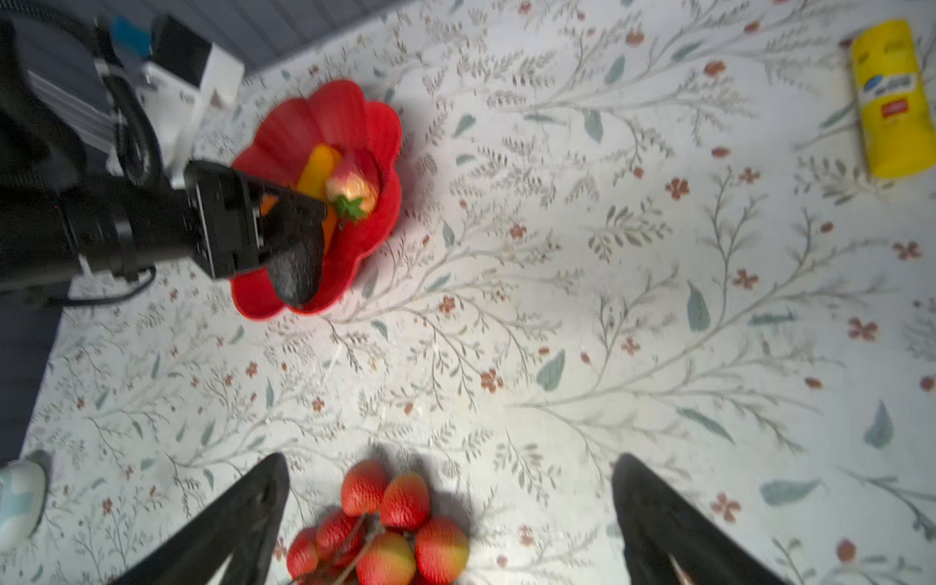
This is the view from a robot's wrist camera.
distance camera to the fruit bowl ... 15 inches
the strawberry seen at (x=404, y=504) depth estimate ... 10 inches
3D distance between the strawberry seen at (x=404, y=504) and the fruit bowl seen at (x=336, y=118) ... 14 inches
